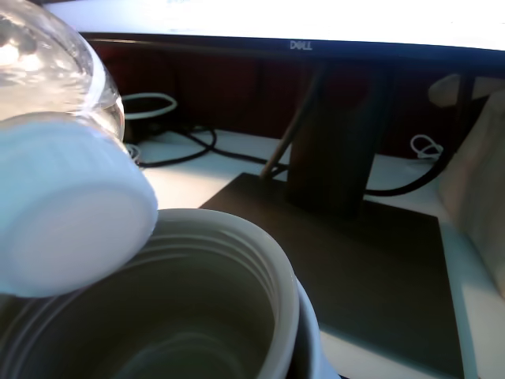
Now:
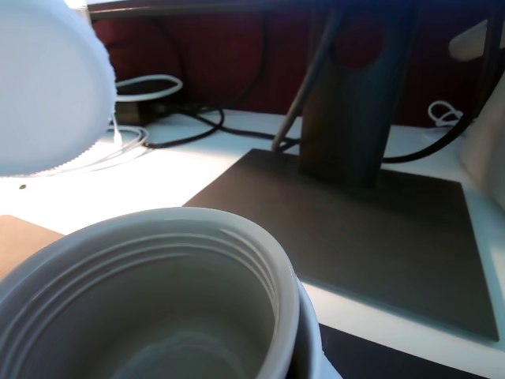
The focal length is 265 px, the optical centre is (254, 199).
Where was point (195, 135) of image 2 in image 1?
[187, 155]
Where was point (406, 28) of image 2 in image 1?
[388, 76]
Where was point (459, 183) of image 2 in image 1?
[436, 218]
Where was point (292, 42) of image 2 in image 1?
[284, 72]
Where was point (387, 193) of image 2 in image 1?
[368, 225]
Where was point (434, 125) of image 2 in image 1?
[416, 157]
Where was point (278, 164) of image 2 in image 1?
[266, 191]
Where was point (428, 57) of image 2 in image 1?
[411, 94]
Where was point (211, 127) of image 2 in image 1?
[203, 148]
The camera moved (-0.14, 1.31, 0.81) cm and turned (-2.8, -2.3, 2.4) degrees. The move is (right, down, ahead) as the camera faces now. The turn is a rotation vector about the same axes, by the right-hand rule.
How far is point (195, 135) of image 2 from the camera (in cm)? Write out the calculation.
In image 1: (187, 155)
Lens distortion: small
Corrected for the turn = (187, 155) rotated by (2.8, 2.3, -2.4) degrees = (196, 145)
Parallax in y = 145 - 135 = 10 px
Pixels from centre = 145 - 199 = -54 px
Depth = (focal length * move down - pixels from centre * move ahead) / parallax = (265 * 1.31 - (-54) * 0.81) / 10 = (347.15 - (-43.74)) / 10 = 390.89 / 10 = 39.1 cm
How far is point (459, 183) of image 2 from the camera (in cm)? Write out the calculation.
In image 1: (436, 218)
Lens distortion: small
Corrected for the turn = (436, 218) rotated by (2.8, 2.3, -2.4) degrees = (452, 197)
Parallax in y = 197 - 183 = 14 px
Pixels from centre = 197 - 199 = -2 px
Depth = (focal length * move down - pixels from centre * move ahead) / parallax = (265 * 1.31 - (-2) * 0.81) / 14 = (347.15 - (-1.62)) / 14 = 348.77 / 14 = 24.9 cm
